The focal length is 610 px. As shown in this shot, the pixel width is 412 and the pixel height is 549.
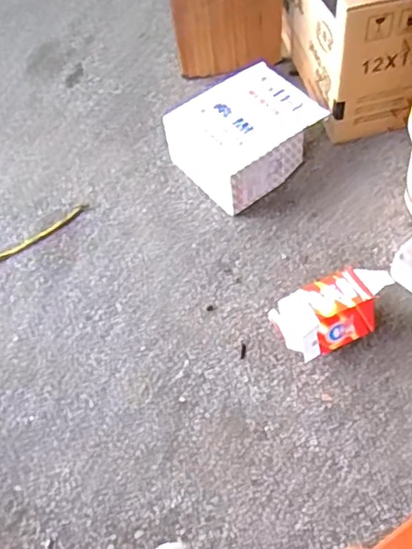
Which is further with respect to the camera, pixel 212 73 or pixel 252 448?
pixel 212 73

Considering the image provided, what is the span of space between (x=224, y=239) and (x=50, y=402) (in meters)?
0.326

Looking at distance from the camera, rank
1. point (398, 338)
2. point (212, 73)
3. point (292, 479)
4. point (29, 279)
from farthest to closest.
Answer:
point (212, 73)
point (29, 279)
point (398, 338)
point (292, 479)

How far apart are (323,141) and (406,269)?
11.23 inches

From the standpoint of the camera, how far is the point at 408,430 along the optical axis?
71.4cm

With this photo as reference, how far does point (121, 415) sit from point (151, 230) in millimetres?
285

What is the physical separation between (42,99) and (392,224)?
625 mm

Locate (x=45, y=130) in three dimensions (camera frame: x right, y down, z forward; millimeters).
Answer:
(-261, -236, 1047)

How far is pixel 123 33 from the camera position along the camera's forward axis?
116.3cm

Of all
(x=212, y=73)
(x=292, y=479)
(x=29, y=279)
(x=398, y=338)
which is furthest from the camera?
(x=212, y=73)

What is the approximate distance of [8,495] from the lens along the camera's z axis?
72.1 cm

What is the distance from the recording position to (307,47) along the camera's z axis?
3.199 ft

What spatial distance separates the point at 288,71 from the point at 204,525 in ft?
2.507

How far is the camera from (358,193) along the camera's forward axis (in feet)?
3.026

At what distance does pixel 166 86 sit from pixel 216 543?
741 millimetres

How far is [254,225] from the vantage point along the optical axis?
90.4 centimetres

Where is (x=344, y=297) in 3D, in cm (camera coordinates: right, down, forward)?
(17.1, 2.8, 74.4)

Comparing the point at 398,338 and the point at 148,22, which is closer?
the point at 398,338

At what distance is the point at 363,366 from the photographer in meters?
0.767

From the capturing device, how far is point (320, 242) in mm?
876

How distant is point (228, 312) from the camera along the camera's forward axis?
0.829 metres

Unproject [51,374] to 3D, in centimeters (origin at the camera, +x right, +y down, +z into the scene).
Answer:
(-19.6, 12.9, 80.4)

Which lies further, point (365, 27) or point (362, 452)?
point (365, 27)
